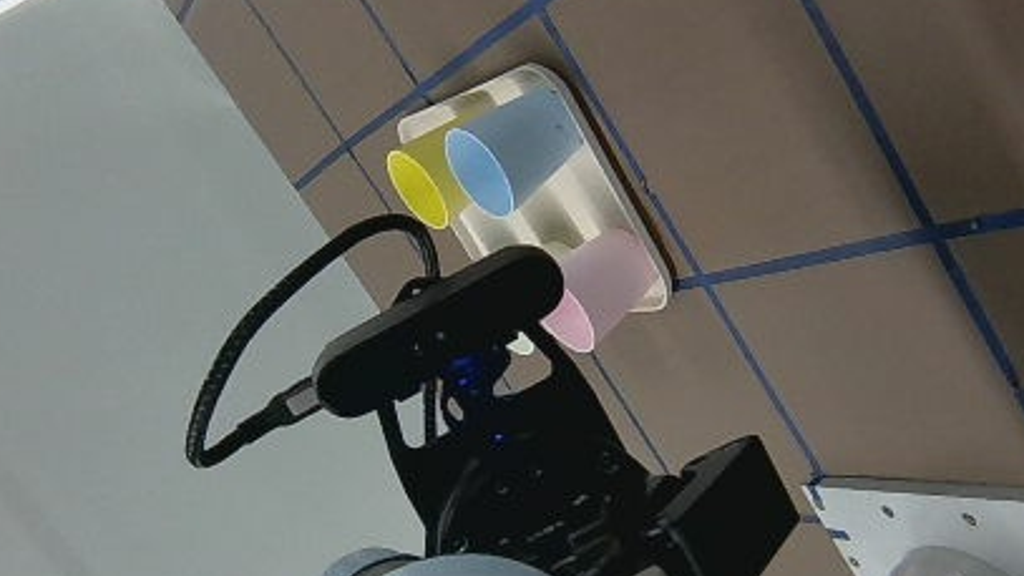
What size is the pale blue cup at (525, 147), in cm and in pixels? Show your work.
Physical size ≈ 10.2 cm
Edge pixels: (460, 182), (574, 122)
Apparent size = √((574 - 460)² + (182 - 122)²) = 129 px
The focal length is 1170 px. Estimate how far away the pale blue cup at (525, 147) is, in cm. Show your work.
Depth = focal length · physical size / apparent size = 1170 · 10.2 / 129 = 92.5 cm
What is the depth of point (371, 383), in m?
0.365
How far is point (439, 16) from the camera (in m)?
0.958
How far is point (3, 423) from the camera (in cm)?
196.7
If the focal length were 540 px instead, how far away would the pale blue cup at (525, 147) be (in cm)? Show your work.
Depth = focal length · physical size / apparent size = 540 · 10.2 / 129 = 42.7 cm
